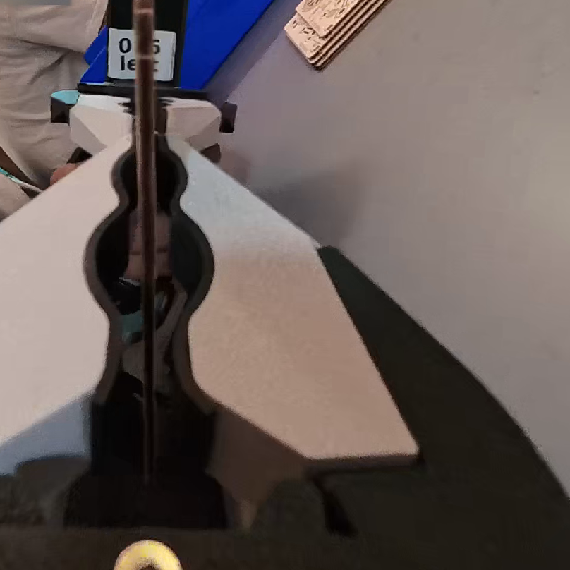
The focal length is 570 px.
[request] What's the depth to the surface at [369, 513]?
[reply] About 67 millimetres
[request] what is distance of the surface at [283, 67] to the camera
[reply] About 415 millimetres
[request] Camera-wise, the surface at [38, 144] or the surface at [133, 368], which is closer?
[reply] The surface at [133, 368]
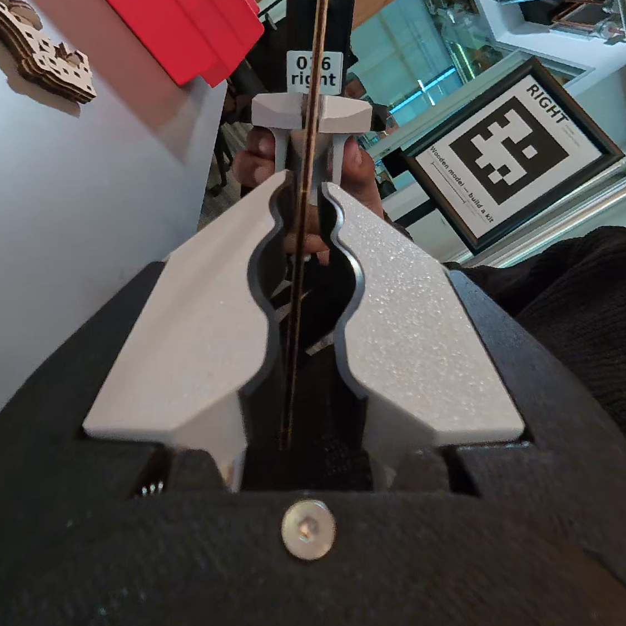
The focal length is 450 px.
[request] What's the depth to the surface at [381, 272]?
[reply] About 94 millimetres
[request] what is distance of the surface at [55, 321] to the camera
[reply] About 162 millimetres
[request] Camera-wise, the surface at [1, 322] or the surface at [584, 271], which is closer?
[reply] The surface at [1, 322]
